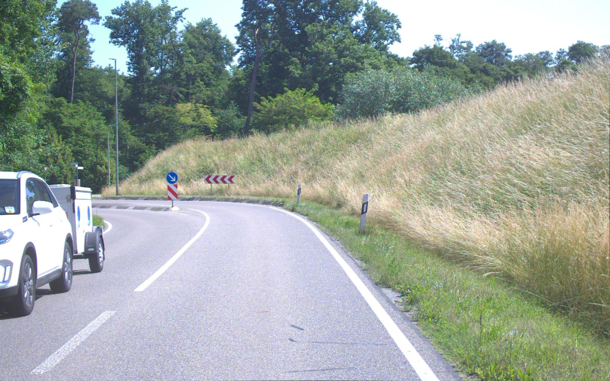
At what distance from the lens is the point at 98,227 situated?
1768 centimetres

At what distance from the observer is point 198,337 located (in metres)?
10.0

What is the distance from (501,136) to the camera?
32.5 m

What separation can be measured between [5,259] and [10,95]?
73.6 feet

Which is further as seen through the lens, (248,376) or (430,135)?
(430,135)

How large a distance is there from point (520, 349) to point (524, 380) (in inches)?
46.4

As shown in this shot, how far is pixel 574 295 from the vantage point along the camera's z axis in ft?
40.8

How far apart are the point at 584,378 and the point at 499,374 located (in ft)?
2.12

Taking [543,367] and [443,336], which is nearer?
[543,367]

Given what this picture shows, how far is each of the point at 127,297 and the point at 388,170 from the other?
107 feet

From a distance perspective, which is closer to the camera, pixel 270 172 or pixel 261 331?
pixel 261 331

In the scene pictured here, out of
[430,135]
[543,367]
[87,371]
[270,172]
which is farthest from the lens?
[270,172]

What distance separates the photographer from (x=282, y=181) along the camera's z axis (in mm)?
62953

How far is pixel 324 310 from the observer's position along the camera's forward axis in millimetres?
11990

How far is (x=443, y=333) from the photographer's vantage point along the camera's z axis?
32.4 feet

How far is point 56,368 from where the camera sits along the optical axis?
8626 millimetres

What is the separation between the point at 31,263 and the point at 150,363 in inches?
147

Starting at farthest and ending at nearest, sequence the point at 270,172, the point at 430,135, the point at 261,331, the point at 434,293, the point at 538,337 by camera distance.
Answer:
the point at 270,172, the point at 430,135, the point at 434,293, the point at 261,331, the point at 538,337

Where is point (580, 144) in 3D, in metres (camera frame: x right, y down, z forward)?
(5.99, -0.90, 23.47)

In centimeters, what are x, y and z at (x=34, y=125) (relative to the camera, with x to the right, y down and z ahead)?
(-935, -210, 3788)

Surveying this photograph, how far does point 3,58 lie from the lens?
3126 cm

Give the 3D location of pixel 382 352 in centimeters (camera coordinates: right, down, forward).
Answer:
(67, 139, 918)

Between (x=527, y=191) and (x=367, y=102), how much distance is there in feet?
178
